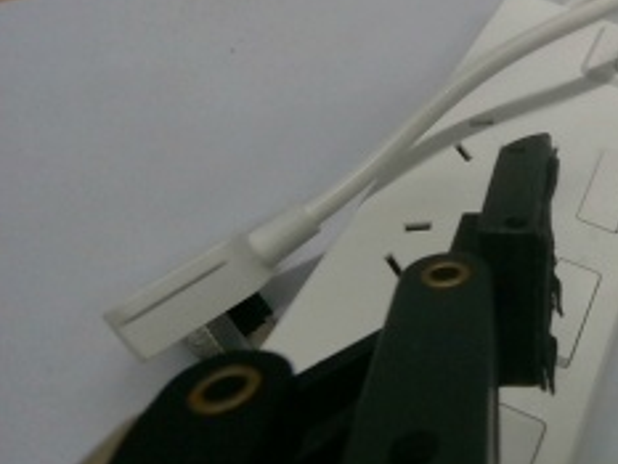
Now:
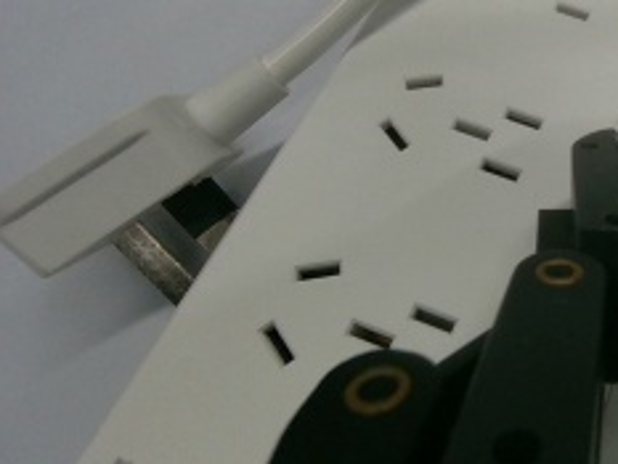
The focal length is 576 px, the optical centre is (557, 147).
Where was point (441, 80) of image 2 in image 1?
[430, 226]
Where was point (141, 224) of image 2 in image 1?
[208, 327]
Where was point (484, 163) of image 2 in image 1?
hidden
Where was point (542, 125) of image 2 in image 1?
hidden
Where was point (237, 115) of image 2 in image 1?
[284, 247]
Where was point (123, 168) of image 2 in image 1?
[207, 286]
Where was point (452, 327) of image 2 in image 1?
hidden
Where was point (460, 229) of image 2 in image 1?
hidden
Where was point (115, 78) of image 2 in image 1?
[184, 205]
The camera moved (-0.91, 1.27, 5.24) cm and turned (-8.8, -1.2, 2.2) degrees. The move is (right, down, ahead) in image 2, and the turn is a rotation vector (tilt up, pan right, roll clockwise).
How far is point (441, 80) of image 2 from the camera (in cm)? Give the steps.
Match in image 1: (430, 226)
Lens distortion: small
Without the rotation = (430, 226) rotated by (8.8, 1.2, -2.2) degrees = (445, 141)
Parallax in y = 141 - 80 = 61 px
Pixels from centre = 141 - 147 = -6 px
Depth = (focal length * move down - pixels from centre * move ahead) / parallax = (576 * 1.27 - (-6) * 5.24) / 61 = (731.52 - (-31.44)) / 61 = 762.96 / 61 = 12.5 cm
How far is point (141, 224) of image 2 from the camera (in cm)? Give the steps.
Match in image 1: (208, 327)
Lens distortion: small
Without the rotation = (208, 327) rotated by (8.8, 1.2, -2.2) degrees = (242, 244)
Parallax in x = 242 - 141 = 101 px
Pixels from centre = 242 - 557 = -315 px
Depth = (focal length * move right - pixels from centre * move ahead) / parallax = (576 * (-0.91) - (-315) * 5.24) / 101 = (-524.16 - (-1650.6)) / 101 = 1126.44 / 101 = 11.2 cm
